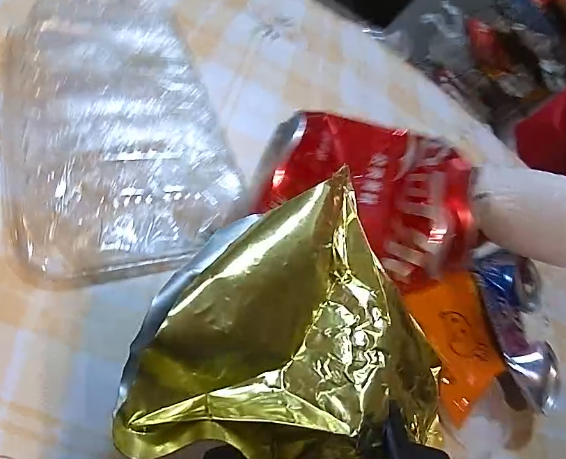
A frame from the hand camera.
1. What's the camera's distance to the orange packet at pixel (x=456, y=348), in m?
0.223 m
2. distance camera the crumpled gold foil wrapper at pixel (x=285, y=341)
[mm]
93 mm
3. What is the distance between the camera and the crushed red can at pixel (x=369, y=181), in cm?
17.4 cm
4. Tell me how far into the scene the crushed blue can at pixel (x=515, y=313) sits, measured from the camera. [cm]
25.9 cm
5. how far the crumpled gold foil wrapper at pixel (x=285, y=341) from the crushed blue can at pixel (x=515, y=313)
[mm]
231 mm
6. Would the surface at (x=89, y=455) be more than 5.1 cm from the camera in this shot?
yes
